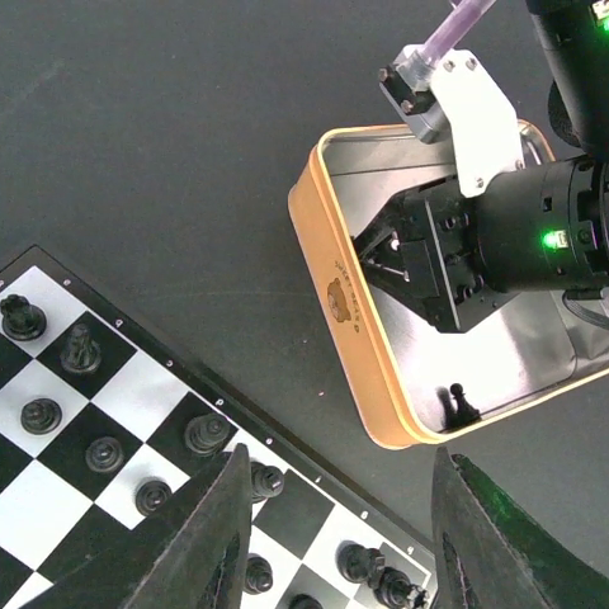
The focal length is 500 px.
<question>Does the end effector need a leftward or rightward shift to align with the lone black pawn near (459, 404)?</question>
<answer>right</answer>
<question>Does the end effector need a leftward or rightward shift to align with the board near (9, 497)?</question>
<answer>left</answer>
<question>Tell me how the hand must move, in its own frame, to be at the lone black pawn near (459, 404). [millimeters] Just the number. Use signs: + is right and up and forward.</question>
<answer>(70, -114, 178)</answer>
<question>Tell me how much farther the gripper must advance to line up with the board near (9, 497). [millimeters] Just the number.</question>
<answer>76</answer>
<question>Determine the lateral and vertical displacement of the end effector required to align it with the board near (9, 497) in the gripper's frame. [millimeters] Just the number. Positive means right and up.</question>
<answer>(-139, -89)</answer>
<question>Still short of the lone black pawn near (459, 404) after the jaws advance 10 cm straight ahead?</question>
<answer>yes</answer>
